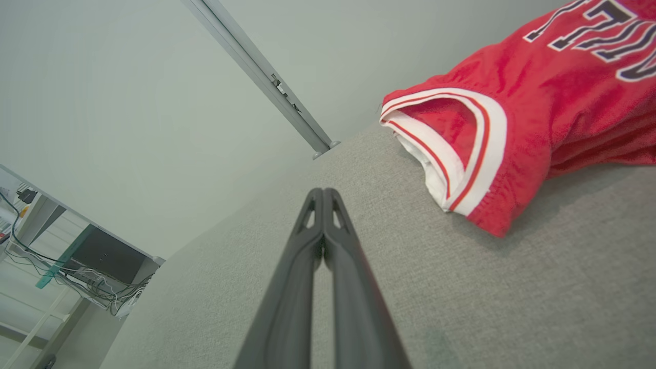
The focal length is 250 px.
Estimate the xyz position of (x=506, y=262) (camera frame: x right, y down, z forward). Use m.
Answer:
(0.121, 0.054, 0.165)

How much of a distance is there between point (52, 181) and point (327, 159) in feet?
3.767

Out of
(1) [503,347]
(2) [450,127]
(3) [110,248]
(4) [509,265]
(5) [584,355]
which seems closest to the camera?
(5) [584,355]

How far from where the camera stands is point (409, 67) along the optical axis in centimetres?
63.5

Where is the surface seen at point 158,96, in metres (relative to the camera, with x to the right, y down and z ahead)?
(-0.482, -0.244, 0.708)

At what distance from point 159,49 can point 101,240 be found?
1879 mm

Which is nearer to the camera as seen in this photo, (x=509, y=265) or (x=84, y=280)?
(x=509, y=265)

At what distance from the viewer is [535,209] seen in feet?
0.574

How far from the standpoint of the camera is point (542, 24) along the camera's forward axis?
0.650ft

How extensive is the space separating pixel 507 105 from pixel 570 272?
11.2 centimetres

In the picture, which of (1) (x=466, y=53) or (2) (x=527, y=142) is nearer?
(2) (x=527, y=142)

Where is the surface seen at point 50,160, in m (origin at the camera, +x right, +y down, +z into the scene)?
(-0.988, -0.077, 0.853)

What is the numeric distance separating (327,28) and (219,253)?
21.49 inches

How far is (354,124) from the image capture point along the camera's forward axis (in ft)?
2.424

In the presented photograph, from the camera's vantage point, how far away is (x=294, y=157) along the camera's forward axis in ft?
2.684

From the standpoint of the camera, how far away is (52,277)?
57.47 inches

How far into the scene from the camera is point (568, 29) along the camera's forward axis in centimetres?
17.7

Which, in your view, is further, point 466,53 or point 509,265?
point 466,53

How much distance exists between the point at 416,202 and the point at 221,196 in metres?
0.843

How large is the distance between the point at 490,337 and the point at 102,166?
1166 millimetres

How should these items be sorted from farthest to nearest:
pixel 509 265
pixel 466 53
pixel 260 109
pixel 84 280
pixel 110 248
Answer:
pixel 110 248 → pixel 84 280 → pixel 260 109 → pixel 466 53 → pixel 509 265

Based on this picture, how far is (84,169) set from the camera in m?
0.881

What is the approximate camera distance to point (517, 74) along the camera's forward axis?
182 millimetres
